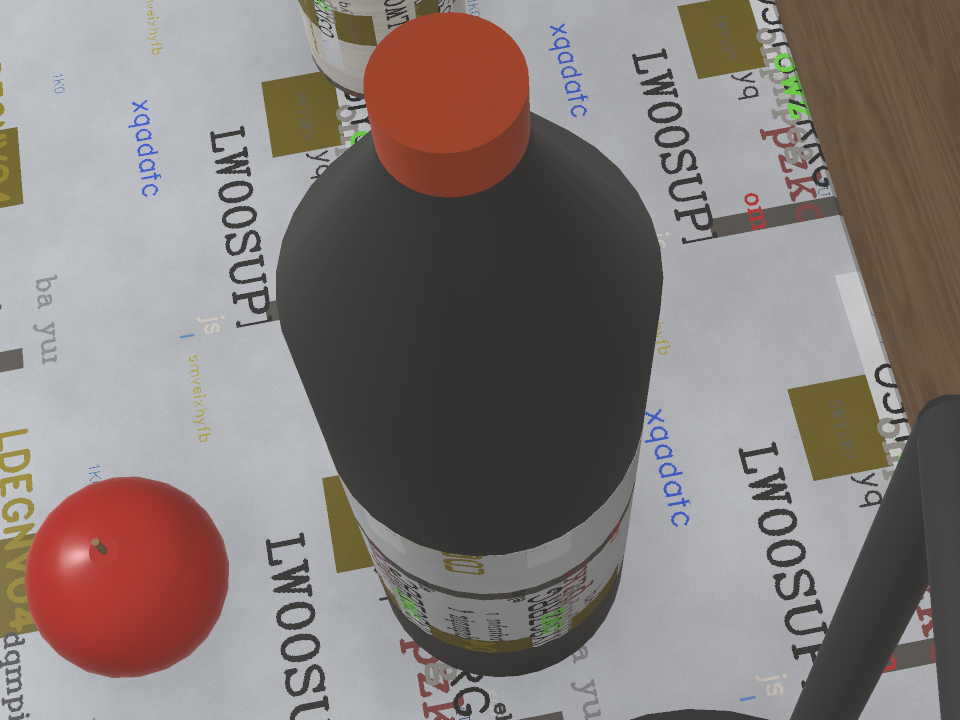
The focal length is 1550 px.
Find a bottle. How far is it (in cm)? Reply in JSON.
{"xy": [477, 348], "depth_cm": 31.6}
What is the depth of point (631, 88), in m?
0.641
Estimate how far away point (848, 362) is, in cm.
58.9
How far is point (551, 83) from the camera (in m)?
0.644
